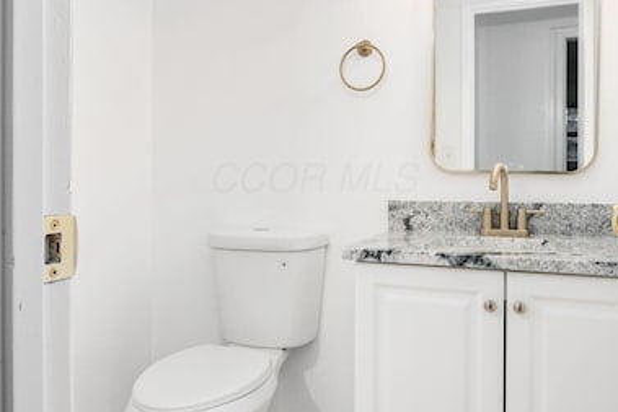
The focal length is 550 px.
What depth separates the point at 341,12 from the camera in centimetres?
208

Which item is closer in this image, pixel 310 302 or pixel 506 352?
pixel 506 352

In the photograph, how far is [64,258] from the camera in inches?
22.3

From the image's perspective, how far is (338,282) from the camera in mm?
2147

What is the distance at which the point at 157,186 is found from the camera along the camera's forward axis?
243 cm

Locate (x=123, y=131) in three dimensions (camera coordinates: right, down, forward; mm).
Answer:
(-763, -310, 2272)

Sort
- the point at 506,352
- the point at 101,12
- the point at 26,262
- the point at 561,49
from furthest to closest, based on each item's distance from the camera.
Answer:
the point at 101,12
the point at 561,49
the point at 506,352
the point at 26,262

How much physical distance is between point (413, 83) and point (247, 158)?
730 mm

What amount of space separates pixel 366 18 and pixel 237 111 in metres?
0.64

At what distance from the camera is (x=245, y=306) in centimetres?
206

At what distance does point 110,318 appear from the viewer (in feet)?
7.37

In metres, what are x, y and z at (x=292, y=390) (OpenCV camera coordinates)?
(-0.06, 0.72, 2.23)

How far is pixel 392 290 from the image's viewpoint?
5.08ft

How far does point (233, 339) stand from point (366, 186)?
2.48 ft

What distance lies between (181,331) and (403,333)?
1208 mm

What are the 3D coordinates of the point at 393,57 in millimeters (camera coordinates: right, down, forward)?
(313, -549, 2017)

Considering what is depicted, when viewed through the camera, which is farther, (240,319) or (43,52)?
(240,319)

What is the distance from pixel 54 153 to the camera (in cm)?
54

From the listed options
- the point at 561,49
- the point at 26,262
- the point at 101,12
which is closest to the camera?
the point at 26,262

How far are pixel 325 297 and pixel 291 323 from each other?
19 centimetres

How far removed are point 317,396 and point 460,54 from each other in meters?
1.40

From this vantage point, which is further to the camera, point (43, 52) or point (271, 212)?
point (271, 212)

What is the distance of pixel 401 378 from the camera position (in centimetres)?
155
